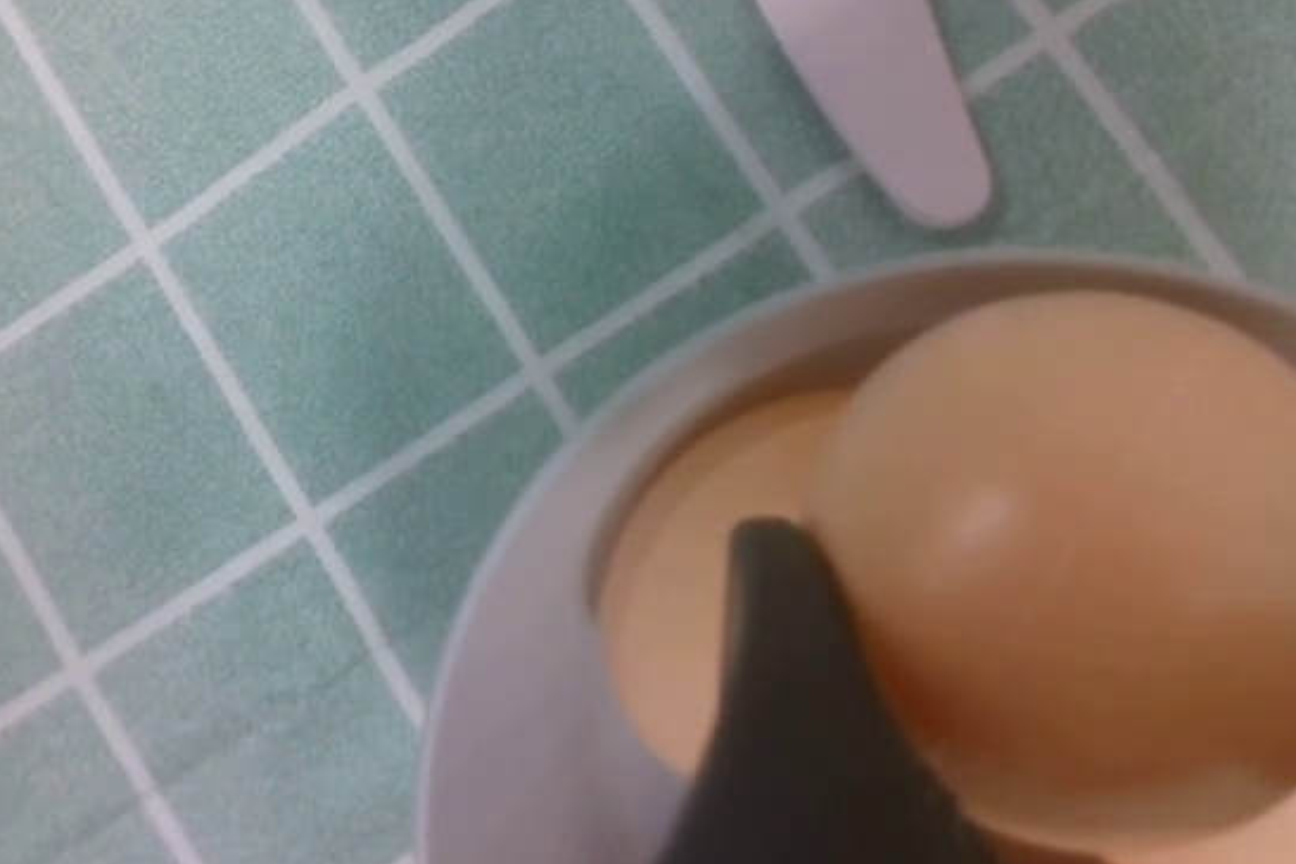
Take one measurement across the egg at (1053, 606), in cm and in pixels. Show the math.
Actual span ≈ 4.2 cm
Edges: (1053, 295), (1053, 843)
Apparent span = 843 − 295 = 548 px
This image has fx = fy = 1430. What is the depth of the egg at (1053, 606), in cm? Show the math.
Depth = focal length × actual span / apparent span = 1430 × 4.2 / 548 = 11.0 cm
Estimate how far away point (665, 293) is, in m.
0.187
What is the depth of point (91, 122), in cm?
20.7
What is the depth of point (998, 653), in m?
0.102
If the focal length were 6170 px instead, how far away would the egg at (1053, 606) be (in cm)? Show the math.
Depth = focal length × actual span / apparent span = 6170 × 4.2 / 548 = 47.3 cm
